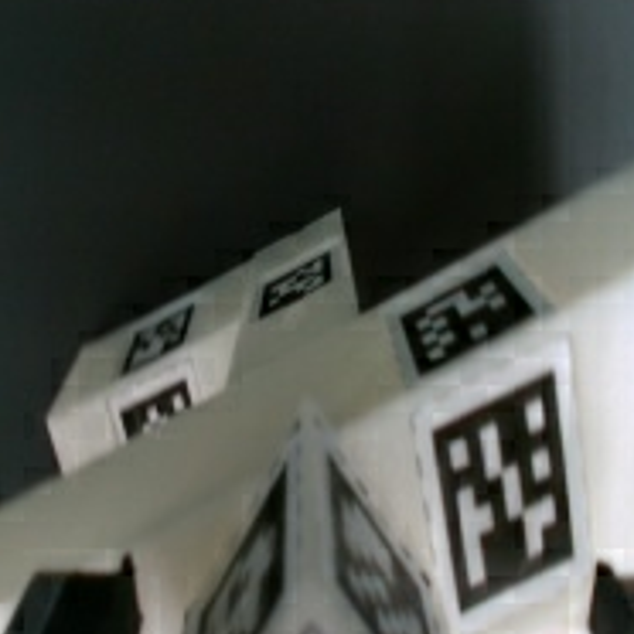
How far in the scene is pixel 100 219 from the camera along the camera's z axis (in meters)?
0.177

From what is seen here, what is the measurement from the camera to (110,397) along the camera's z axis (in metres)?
0.156

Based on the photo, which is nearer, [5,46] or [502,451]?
[502,451]

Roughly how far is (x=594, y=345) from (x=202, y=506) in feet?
0.200

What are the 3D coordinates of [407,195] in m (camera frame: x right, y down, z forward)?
(0.030, -0.022, 0.176)

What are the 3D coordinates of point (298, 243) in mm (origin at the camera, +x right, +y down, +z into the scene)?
(-6, -13, 169)

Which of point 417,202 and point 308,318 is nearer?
point 308,318

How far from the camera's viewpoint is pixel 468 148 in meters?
0.174

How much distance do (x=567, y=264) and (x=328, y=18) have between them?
3.89 inches

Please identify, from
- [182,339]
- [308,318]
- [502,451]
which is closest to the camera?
[502,451]

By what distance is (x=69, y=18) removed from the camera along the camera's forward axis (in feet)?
0.545

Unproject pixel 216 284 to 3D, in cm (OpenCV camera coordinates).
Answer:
(-3.3, -0.6, 17.7)

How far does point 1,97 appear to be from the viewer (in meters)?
0.170

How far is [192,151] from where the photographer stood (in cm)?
17.3

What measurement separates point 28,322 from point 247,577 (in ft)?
0.467

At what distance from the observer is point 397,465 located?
0.082 meters

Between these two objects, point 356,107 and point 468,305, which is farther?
point 356,107

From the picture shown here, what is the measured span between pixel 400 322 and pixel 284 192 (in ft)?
0.273

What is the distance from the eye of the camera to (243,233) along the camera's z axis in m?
0.178

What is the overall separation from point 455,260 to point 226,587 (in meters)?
0.124

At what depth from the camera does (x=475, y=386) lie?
0.081 meters

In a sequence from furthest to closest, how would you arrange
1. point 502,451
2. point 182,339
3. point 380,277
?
point 380,277
point 182,339
point 502,451

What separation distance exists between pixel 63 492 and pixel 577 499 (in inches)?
3.59
